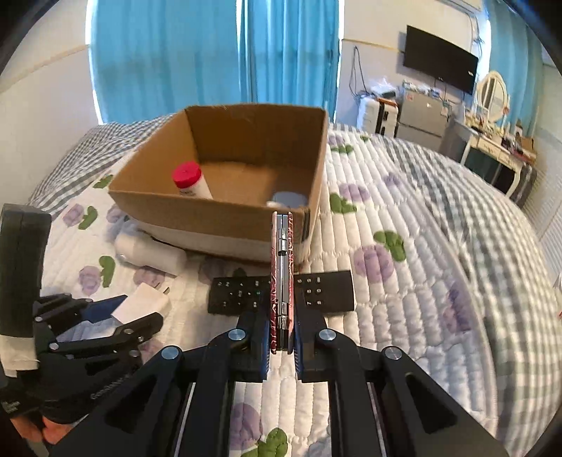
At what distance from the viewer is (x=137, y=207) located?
0.185 meters

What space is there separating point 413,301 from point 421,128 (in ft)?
5.662

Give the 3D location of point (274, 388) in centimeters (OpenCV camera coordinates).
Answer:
(-0.5, 13.1, 15.3)

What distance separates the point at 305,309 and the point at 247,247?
11.6 cm

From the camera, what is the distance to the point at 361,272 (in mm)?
208

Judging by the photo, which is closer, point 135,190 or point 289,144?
point 135,190

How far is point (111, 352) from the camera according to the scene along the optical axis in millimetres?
91

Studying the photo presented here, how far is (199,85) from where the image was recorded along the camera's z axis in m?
1.228

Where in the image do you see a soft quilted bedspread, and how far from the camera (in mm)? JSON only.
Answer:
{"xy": [404, 281], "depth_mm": 183}

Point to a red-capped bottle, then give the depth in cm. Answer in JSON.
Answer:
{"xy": [190, 181], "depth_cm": 22.7}

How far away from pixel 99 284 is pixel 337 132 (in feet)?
1.661

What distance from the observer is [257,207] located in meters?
0.153

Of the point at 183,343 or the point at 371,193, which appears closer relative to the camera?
the point at 183,343

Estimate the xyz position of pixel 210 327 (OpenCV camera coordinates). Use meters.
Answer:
(-0.071, 0.093, 0.199)

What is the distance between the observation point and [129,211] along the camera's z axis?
7.68 inches

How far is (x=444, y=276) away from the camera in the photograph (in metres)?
0.160

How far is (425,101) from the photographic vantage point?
1.115 metres

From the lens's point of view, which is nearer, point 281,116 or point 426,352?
point 426,352

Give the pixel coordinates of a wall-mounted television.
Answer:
(441, 60)

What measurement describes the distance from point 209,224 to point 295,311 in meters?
0.118
